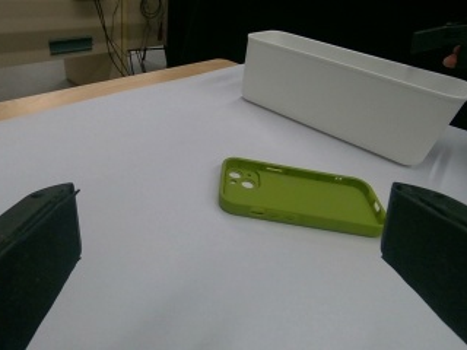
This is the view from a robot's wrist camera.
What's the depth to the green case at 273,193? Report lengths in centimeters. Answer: Around 30.6 centimeters
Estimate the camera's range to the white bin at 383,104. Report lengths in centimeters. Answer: Around 36.8 centimeters
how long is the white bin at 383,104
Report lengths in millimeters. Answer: Around 257 millimeters
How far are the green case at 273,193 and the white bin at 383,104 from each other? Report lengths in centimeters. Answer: Around 18.5 centimeters
